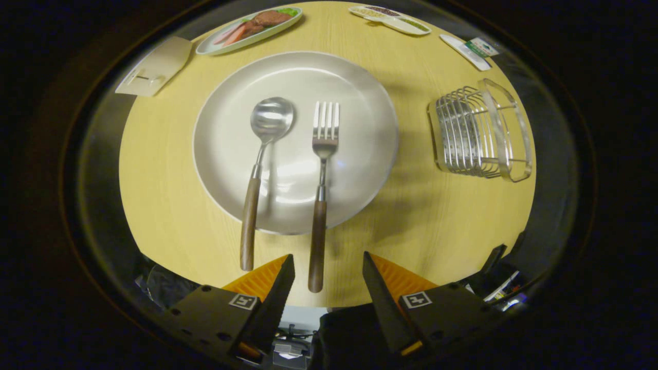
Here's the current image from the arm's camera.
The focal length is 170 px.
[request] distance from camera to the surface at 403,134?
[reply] 16.4 cm
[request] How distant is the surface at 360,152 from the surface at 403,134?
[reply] 6.0 cm
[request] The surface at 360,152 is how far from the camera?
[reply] 15.6 cm
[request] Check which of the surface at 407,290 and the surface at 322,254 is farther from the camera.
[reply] the surface at 322,254
